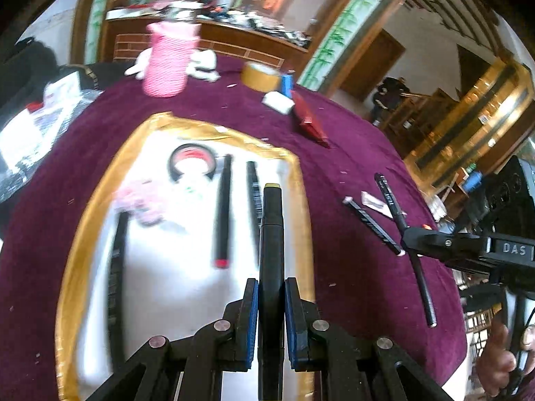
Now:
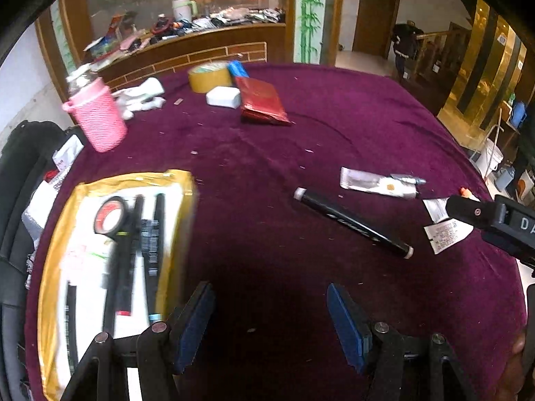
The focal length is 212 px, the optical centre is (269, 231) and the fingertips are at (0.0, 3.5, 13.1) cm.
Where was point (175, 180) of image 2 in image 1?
[284, 157]
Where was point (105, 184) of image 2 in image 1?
[197, 128]
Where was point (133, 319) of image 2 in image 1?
[234, 272]
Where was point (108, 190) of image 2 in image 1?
[196, 135]
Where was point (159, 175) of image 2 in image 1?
[267, 146]
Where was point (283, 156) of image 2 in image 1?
[328, 170]
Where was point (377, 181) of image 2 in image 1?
[382, 206]
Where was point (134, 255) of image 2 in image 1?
[229, 210]
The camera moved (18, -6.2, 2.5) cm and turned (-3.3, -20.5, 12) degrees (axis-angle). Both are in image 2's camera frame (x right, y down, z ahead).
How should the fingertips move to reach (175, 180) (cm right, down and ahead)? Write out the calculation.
In image 1: (284, 157)
Lens distortion: small
With the camera's turn undone = (284, 157) rotated by (3.3, 20.5, -12) degrees = (347, 126)
Parallax in x = 347 - 175 = 172 px
Pixels from centre = 347 - 269 = 78 px
Depth = (focal length · move right - pixels from centre · move ahead) / parallax = (212 · 18 - 78 · 2.5) / 172 = (3816 - 195) / 172 = 3621 / 172 = 21.1 cm
Right of the camera ≈ -10.2 cm
Down from the camera ≈ -5.6 cm
Offset = (right, down, depth) - fingertips = (-10.2, -5.6, 21.1) - (0.0, 3.5, 13.1) = (-10.2, -9.1, 8.0) cm
Is that point where the fingertips would close? no
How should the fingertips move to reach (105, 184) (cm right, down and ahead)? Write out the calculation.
In image 1: (197, 128)
Lens distortion: too large to triangulate
Estimated depth ≈ 20.5 cm
Right of the camera ≈ -20.9 cm
Down from the camera ≈ -6.0 cm
Offset = (right, down, depth) - fingertips = (-20.9, -6.0, 20.5) - (0.0, 3.5, 13.1) = (-20.9, -9.5, 7.4) cm
Is that point where the fingertips would close? no
